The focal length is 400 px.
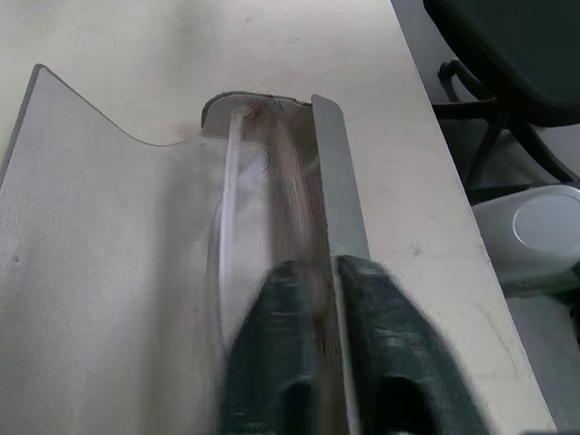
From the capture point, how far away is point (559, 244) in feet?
1.024

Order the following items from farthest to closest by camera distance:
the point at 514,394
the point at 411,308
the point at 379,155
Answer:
the point at 379,155 > the point at 514,394 > the point at 411,308

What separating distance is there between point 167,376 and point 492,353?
105 mm

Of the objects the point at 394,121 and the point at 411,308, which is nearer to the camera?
the point at 411,308

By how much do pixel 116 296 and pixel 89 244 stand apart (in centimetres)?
1.9

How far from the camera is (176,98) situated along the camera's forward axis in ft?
0.579

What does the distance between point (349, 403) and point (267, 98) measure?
0.436 ft

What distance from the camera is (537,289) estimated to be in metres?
0.348

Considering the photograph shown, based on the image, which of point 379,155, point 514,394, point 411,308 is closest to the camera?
point 411,308

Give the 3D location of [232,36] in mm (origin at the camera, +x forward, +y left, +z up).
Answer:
(210, 31, 95)

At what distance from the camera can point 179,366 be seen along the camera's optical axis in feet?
0.390

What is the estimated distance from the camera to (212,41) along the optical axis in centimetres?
20.6

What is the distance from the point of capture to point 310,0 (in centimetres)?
23.5

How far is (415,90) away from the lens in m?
0.200

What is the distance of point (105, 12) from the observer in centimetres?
20.6

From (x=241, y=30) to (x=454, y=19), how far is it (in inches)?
29.64

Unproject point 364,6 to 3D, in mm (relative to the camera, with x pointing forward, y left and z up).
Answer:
(237, -43, 124)

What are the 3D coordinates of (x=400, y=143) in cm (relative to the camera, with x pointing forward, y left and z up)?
(17.5, -4.8, 3.2)

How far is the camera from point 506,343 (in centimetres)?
13.3

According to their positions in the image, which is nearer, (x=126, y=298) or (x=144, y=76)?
(x=126, y=298)

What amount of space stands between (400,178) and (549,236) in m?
0.223

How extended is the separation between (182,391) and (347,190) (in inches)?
3.29
